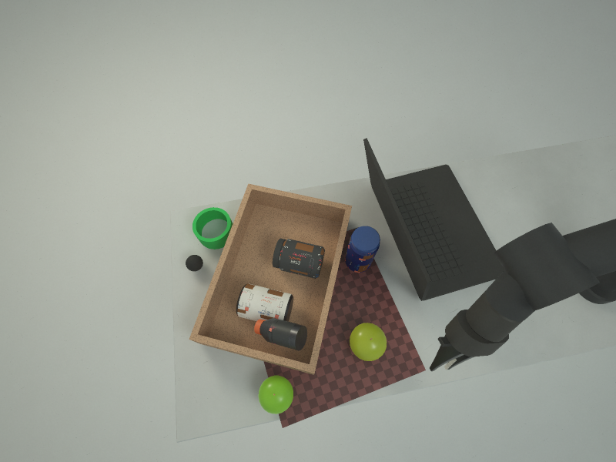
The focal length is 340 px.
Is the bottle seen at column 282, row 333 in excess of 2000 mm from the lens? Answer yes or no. no
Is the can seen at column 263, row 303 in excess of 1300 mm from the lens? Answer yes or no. no
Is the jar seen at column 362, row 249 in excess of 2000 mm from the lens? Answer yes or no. no
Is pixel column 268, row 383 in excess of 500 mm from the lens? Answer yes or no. yes
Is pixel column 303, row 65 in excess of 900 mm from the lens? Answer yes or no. yes
